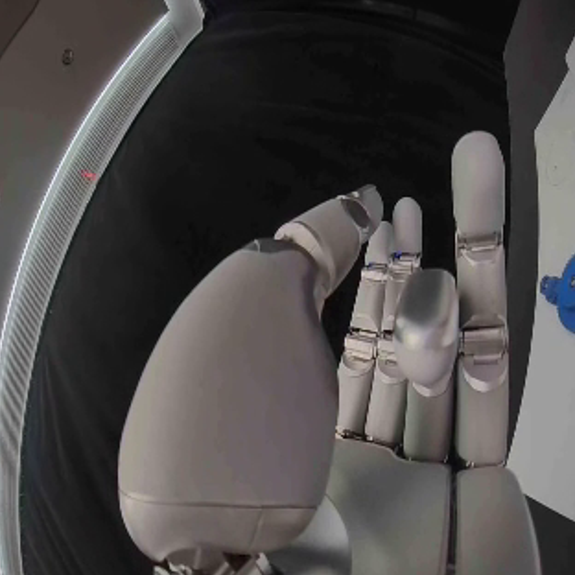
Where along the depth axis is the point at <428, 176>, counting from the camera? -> Roughly 0.536 m.
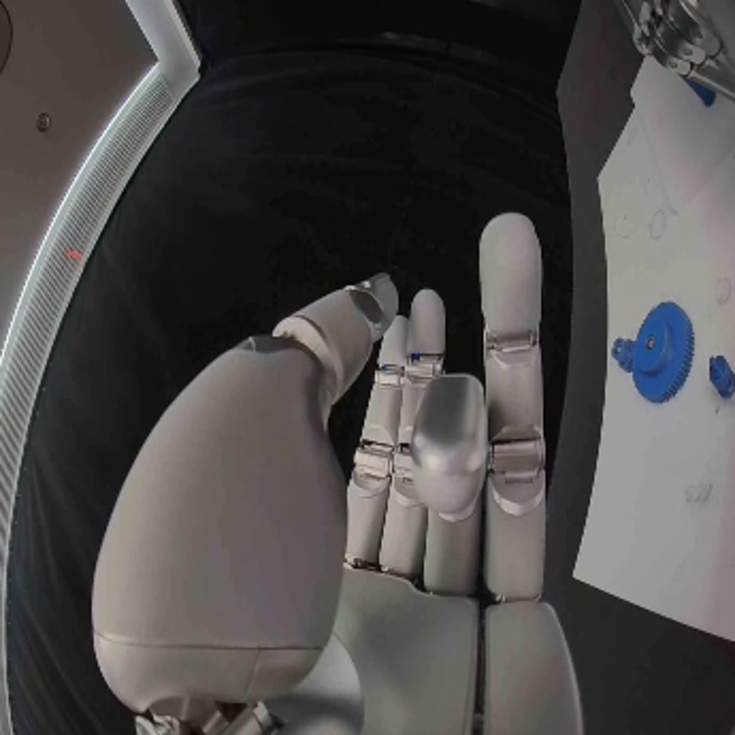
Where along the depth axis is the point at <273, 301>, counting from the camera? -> Roughly 0.634 m.
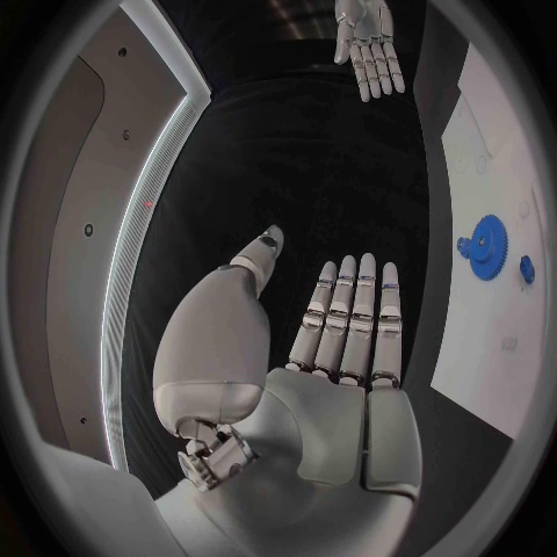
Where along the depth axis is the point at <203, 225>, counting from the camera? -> Roughly 0.736 m.
